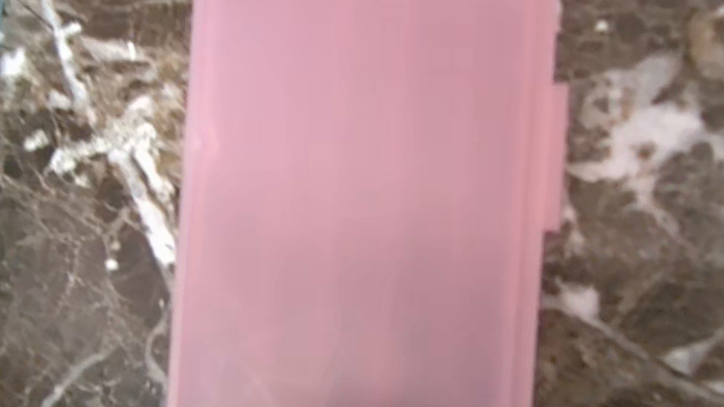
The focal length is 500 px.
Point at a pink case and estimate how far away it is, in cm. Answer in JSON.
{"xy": [377, 108], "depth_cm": 11.4}
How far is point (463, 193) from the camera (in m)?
0.11
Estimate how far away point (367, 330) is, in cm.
11.2
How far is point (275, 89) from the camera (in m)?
0.12
